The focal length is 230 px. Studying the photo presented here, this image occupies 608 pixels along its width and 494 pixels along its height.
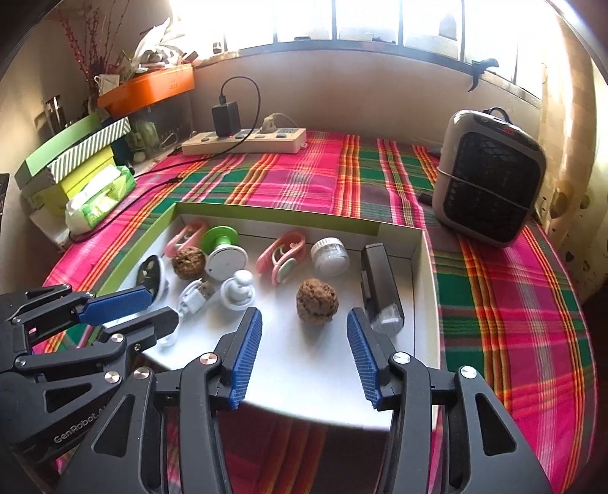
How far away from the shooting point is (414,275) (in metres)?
0.177

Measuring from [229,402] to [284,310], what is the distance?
0.104 metres

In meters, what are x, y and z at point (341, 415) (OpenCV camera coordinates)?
(0.023, 0.095, 0.113)

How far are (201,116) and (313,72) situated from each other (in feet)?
1.073

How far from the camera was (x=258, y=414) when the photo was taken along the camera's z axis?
11.6 cm

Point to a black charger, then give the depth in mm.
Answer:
(225,119), 371 mm

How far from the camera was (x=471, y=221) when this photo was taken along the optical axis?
19.4 centimetres

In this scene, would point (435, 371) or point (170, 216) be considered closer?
point (435, 371)

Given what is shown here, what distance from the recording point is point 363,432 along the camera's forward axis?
105 millimetres

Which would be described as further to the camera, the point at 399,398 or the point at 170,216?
the point at 170,216

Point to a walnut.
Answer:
(317, 300)

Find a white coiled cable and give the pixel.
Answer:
(192, 298)

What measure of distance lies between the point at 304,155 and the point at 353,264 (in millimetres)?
245

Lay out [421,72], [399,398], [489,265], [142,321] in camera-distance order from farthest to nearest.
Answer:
1. [421,72]
2. [489,265]
3. [142,321]
4. [399,398]

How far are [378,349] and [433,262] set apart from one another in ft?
0.487

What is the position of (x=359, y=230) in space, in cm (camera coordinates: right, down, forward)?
(4.7, -2.0, 18.8)

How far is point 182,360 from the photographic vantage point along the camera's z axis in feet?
0.450

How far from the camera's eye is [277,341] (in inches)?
5.86

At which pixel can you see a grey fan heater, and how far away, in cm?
(490, 175), 15.6 cm

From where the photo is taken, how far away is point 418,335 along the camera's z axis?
139mm

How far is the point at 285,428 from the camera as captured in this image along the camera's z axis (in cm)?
10.9
